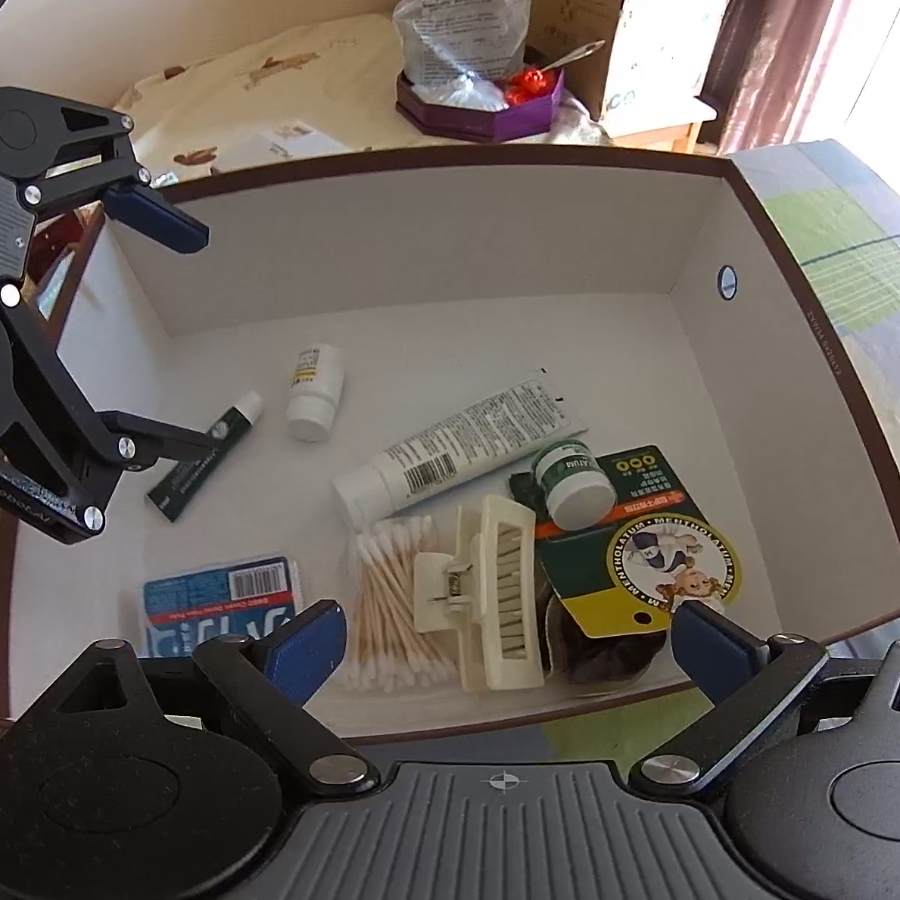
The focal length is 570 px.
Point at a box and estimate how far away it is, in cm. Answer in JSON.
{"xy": [658, 30], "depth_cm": 85.3}
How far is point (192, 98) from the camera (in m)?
0.928
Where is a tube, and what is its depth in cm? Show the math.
Position in the image: (506, 427)
Edge pixels: (442, 421), (469, 479)
Size in pixels = √((469 − 442)² + (479 − 421)²) = 64 px
Physical size ≈ 3.3 cm
Depth = focal length × physical size ÷ size in pixels = 570 × 3.3 ÷ 64 = 29.4 cm
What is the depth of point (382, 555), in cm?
24.6
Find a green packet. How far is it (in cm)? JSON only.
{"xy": [620, 574], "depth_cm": 24.9}
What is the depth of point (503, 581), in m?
0.239
